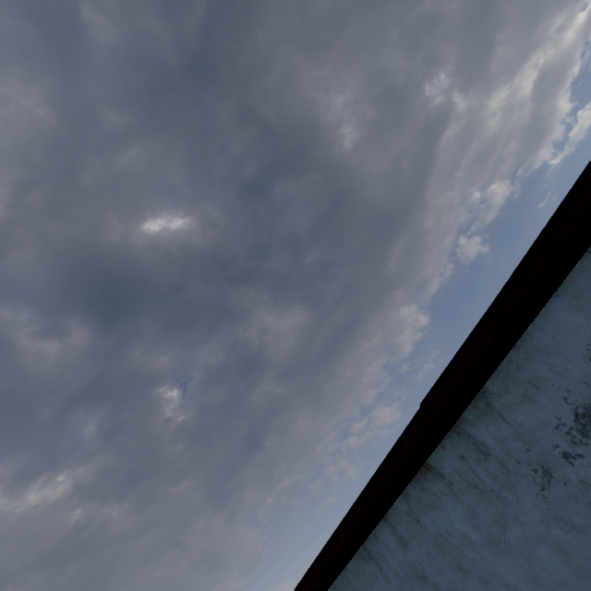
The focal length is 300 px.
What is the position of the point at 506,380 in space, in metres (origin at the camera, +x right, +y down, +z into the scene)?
(1.58, 0.64, 2.21)

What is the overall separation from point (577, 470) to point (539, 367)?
64cm

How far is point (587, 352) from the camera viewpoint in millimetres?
1892

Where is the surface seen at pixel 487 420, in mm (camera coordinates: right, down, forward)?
(1481, 967, 2283)

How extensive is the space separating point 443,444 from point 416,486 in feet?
1.67

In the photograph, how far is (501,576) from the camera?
214 cm

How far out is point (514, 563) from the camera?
2094 mm

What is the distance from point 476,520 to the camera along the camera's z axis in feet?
7.50

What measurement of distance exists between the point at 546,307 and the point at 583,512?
130 centimetres

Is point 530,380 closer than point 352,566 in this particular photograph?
Yes

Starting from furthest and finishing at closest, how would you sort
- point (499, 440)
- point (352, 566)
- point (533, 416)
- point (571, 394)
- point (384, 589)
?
point (352, 566) > point (384, 589) > point (499, 440) > point (533, 416) > point (571, 394)

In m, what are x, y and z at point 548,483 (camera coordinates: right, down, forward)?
(1.70, 1.26, 1.99)

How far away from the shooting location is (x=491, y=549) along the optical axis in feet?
7.22

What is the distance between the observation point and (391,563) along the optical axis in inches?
110

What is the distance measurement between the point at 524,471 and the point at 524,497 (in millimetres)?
174

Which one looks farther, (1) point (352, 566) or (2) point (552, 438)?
(1) point (352, 566)

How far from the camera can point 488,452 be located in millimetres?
2258

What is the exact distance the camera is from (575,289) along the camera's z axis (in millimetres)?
1955

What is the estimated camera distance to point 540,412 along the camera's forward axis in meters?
2.04

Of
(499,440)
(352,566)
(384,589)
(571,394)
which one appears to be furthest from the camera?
(352,566)

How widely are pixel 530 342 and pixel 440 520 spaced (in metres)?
1.67

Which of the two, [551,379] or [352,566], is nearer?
[551,379]

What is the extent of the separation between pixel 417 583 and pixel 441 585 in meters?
0.24
